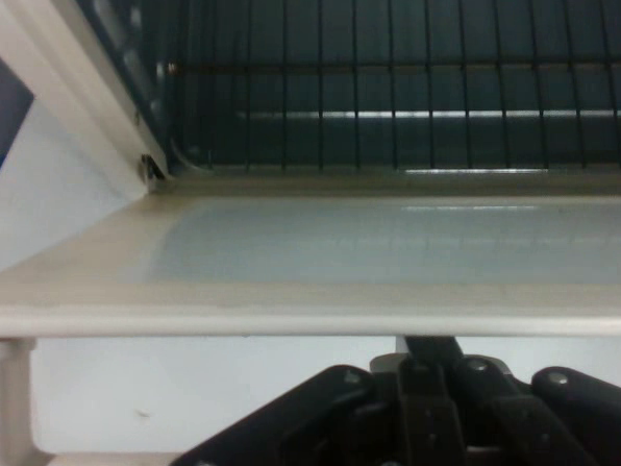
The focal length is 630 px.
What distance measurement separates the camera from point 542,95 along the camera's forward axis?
1.397 ft

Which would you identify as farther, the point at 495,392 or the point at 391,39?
the point at 391,39

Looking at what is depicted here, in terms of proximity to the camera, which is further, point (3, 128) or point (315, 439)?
point (3, 128)

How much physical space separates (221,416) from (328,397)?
283mm

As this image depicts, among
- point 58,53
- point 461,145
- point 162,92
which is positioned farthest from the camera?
point 461,145

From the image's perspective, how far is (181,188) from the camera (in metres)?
0.39

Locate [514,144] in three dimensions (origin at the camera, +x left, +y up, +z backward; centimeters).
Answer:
(-13.4, 5.9, -41.6)

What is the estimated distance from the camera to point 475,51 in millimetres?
434

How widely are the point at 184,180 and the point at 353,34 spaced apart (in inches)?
6.21

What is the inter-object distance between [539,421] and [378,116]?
1.097 ft

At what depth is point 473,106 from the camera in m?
0.42

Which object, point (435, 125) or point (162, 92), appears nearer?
point (162, 92)

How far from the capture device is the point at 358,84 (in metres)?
0.43

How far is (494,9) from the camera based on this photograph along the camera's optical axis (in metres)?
0.44

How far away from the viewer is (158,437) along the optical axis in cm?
38.9

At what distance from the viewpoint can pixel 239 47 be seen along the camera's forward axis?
0.43 m

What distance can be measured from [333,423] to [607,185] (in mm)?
333

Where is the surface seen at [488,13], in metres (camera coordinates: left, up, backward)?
(-0.124, 0.153, -0.441)

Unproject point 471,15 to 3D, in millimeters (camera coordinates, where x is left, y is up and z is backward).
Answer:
(-112, 152, -440)

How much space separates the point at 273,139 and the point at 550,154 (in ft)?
0.60

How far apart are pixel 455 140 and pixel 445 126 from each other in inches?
0.46

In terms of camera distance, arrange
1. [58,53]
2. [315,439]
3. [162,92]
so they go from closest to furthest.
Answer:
[315,439] < [58,53] < [162,92]

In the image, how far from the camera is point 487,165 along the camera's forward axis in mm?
410
